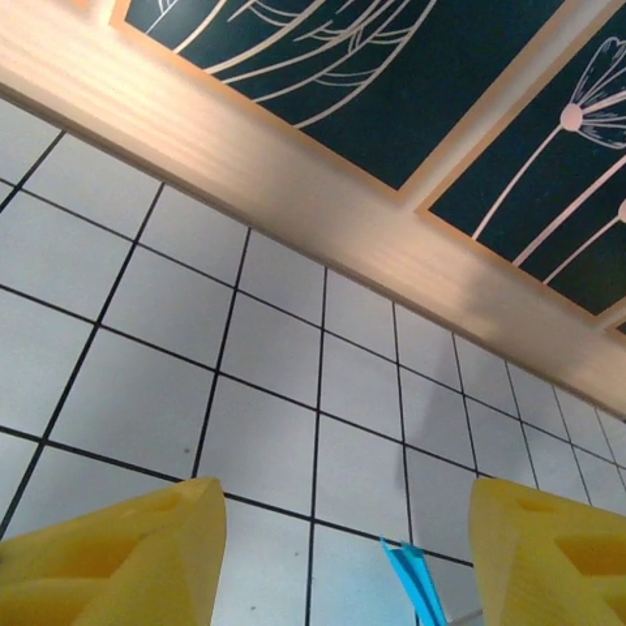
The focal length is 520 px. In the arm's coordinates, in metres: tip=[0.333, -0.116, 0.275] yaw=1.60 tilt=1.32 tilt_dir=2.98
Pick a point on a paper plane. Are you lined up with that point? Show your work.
Paper plane: at (408, 581)
Going straight down, the gripper lands: below the image
Error right in the image: about 0.248 m
Error up in the image: about 0.102 m
Image right, in the arm's axes = (cos(yaw), sin(yaw)) = (cos(1.60), sin(1.60)) = (-0.029, 1.000)
Image up, in the arm's axes = (-sin(yaw), cos(yaw)) = (-1.000, -0.029)
Move = error right * image right + error up * image up = 0.248 * (-0.029, 1.000) + 0.102 * (-1.000, -0.029) = (-0.109, 0.245) m
Goal = tip + move = (0.333, -0.116) + (-0.109, 0.245) = (0.224, 0.129) m
Length of the move = sqrt((-0.109)^2 + 0.245^2) = 0.268 m
Lined up (within 0.02 m)? 0.268 >= 0.02, so no
